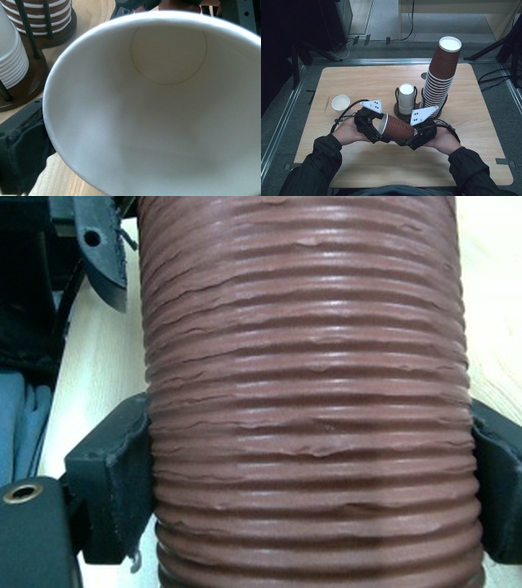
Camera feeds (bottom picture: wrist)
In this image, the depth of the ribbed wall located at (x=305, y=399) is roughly 6 centimeters.
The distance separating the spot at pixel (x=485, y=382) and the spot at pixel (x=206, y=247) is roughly 24 centimeters.
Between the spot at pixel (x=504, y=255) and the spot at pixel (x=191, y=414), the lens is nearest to the spot at pixel (x=191, y=414).
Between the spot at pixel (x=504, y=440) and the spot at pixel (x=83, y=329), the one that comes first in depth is the spot at pixel (x=504, y=440).
